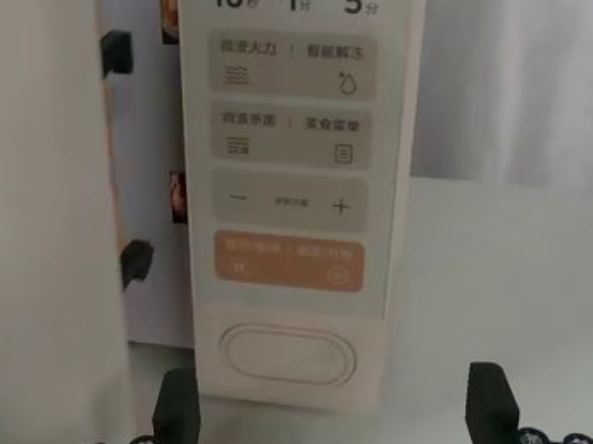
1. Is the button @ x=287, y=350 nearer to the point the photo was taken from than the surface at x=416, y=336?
yes
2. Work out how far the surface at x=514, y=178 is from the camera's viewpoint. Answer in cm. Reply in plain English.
The estimated depth of the surface at x=514, y=178 from the camera is 62.4 centimetres.
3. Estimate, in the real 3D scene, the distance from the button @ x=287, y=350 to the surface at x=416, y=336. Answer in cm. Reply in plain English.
Taking depth into account, the button @ x=287, y=350 and the surface at x=416, y=336 are 10.6 centimetres apart.
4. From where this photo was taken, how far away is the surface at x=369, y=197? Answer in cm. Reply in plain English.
Along the camera's viewing axis, the surface at x=369, y=197 is 25.0 centimetres out.
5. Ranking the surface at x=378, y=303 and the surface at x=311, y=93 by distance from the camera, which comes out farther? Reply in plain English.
Of the surface at x=378, y=303 and the surface at x=311, y=93, the one farther from the camera is the surface at x=378, y=303.
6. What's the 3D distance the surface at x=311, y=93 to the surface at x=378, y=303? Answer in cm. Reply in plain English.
The segment joining the surface at x=311, y=93 and the surface at x=378, y=303 has a length of 9.0 centimetres.
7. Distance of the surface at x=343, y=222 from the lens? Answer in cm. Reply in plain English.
The distance between the lens and the surface at x=343, y=222 is 25.7 centimetres.
